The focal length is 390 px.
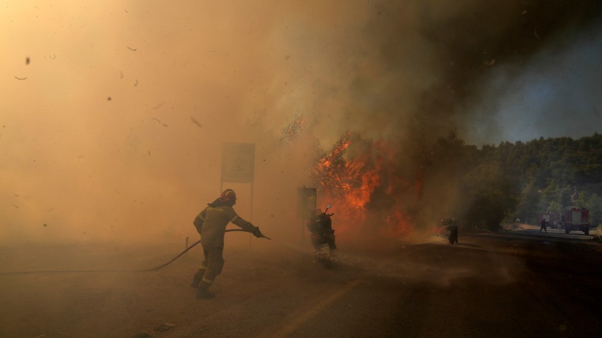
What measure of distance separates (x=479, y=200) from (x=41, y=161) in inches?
1509

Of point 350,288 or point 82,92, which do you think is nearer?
point 350,288

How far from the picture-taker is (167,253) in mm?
9984

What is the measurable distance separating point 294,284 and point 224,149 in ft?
16.8

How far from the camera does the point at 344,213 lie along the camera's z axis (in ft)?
66.1

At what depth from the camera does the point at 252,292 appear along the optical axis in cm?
639

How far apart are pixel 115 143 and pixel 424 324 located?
1496 cm

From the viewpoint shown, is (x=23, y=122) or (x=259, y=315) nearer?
(x=259, y=315)

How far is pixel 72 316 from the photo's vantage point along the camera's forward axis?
4805 mm

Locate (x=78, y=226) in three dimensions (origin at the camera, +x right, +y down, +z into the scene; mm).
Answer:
(-8104, 2107, 14305)

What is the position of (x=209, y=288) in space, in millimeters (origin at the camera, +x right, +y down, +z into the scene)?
(-1528, 2007, 6566)

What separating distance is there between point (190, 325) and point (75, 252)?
6.59 metres

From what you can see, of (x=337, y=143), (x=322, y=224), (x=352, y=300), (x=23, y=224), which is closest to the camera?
(x=352, y=300)

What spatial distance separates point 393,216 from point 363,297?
53.1 ft

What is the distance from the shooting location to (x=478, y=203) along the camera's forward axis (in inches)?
1598

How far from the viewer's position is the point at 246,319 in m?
4.79

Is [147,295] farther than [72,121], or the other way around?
[72,121]

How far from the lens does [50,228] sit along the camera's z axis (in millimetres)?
13508

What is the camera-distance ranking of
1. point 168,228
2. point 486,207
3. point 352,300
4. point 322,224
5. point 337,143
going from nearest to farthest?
1. point 352,300
2. point 322,224
3. point 168,228
4. point 337,143
5. point 486,207

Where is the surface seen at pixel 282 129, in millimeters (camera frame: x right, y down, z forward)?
(-995, -2159, 21531)

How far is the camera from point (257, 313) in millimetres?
5113

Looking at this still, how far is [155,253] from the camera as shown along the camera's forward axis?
9961mm

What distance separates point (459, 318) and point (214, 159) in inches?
542
